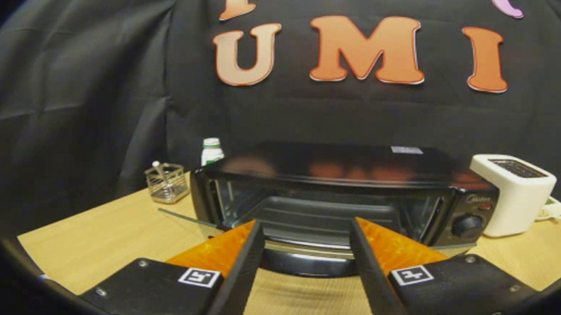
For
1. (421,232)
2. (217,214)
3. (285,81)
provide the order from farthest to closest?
(285,81) > (217,214) > (421,232)

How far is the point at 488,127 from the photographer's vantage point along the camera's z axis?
547 mm

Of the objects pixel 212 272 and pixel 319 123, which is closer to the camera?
pixel 212 272

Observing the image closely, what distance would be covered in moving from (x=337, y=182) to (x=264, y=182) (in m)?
0.082

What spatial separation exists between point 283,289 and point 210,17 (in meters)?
1.150

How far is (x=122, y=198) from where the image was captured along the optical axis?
60.9cm

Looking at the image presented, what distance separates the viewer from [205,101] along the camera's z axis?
977 millimetres

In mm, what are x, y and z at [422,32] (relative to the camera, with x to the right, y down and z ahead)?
(450, -464, 563)

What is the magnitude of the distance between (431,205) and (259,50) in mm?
830

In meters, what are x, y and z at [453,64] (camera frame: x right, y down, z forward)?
(0.543, -0.334, 0.549)

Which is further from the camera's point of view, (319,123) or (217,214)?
(319,123)

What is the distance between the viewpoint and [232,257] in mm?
109

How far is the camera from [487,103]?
0.529m

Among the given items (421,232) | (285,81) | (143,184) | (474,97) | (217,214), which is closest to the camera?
(421,232)

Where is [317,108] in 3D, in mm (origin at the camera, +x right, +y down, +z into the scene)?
(123, -189, 782)

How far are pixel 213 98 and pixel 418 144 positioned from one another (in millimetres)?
820

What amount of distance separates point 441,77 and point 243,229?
762 millimetres

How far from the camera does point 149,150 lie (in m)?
1.064

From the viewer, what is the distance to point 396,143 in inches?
27.56

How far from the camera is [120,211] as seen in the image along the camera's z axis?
1.739 feet

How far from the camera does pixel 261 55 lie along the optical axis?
0.816m

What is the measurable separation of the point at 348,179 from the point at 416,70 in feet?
1.979

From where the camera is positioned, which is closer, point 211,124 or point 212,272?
point 212,272
